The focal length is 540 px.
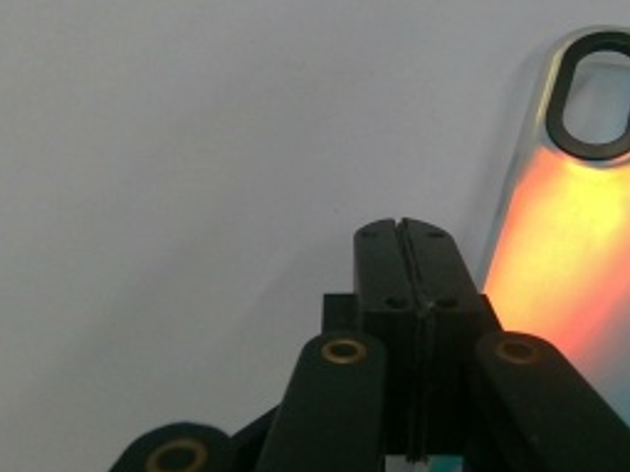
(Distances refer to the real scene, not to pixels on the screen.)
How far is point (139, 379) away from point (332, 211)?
56 mm

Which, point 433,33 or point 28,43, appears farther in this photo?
point 28,43

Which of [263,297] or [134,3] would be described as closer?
[263,297]

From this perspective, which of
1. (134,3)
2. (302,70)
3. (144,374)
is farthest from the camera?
(134,3)

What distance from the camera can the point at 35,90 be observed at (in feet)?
0.529

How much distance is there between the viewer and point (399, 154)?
0.411 feet

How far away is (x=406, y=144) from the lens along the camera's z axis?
12.6 centimetres

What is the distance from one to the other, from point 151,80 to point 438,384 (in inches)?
4.70

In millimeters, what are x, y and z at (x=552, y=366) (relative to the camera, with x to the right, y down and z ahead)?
(29, 16, 63)

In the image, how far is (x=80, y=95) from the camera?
0.513 feet

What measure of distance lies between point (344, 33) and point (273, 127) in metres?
0.033

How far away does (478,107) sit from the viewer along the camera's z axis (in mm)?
125

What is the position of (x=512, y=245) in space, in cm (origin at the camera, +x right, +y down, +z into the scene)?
(4.1, 0.2, 11.0)

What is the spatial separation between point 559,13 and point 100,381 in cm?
14.0

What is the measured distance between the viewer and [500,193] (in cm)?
11.6

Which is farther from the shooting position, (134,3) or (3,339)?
(134,3)

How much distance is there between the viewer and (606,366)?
0.088 meters

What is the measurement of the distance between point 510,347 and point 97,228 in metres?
0.106

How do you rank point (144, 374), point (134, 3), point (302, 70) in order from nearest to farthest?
1. point (144, 374)
2. point (302, 70)
3. point (134, 3)

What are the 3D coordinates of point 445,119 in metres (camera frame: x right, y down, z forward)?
(0.031, -0.028, 0.126)

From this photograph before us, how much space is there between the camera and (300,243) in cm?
12.3

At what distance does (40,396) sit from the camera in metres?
0.123

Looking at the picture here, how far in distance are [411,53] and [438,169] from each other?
3.5cm
